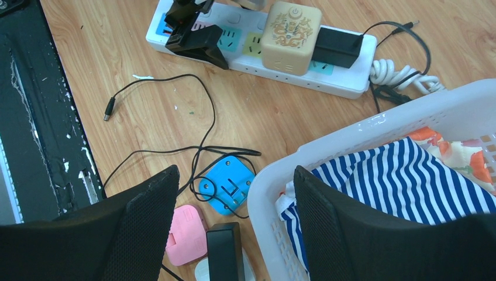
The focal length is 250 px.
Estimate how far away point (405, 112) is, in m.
0.22
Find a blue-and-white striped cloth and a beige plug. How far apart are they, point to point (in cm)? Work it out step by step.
Blue-and-white striped cloth: at (393, 177), depth ≈ 25.5 cm
Beige plug: at (292, 28), depth ≈ 26.3 cm
Gap in the image plane ≈ 18.5 cm
Depth gap = 26.3 - 25.5 = 0.8 cm
Total distance = √(gap in the image plane² + depth gap²) = √(18.5² + 0.8²) = 18.5 cm
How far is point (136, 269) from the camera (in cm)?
9.2
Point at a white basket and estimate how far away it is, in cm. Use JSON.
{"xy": [457, 111], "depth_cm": 23.1}
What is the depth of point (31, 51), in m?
0.40
